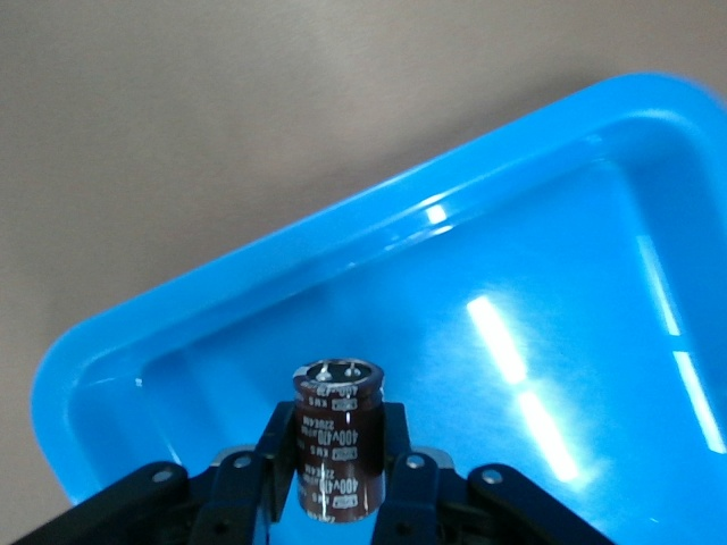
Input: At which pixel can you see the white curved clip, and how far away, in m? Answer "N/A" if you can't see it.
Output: N/A
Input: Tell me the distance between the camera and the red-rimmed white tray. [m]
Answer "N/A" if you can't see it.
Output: N/A
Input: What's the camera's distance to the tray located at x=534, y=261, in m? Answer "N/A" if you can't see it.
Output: roughly 0.172 m
